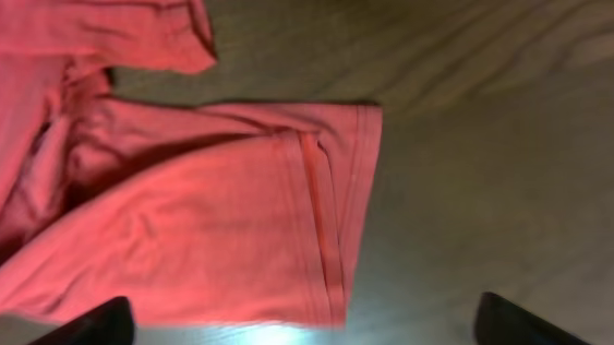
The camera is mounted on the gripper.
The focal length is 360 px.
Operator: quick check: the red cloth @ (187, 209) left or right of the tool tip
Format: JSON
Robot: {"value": "left"}
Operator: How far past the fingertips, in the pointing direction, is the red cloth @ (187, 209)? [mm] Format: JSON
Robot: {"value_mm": 172}
